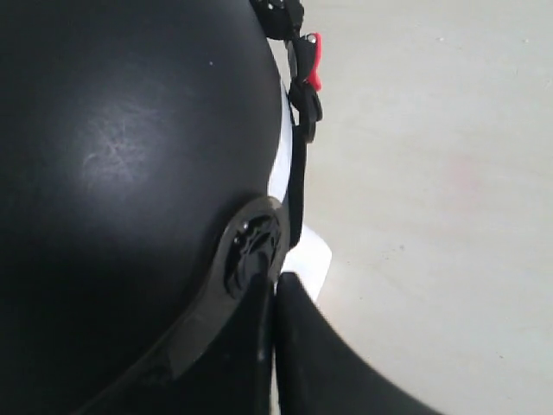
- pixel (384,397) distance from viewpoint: 0.062 metres
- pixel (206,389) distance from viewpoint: 0.065 metres
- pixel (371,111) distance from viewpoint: 0.512 metres
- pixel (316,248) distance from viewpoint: 0.399 metres
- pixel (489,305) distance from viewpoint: 0.397 metres
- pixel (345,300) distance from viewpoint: 0.435 metres
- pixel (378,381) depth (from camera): 0.068 metres
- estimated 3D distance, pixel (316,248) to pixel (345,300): 0.075 metres
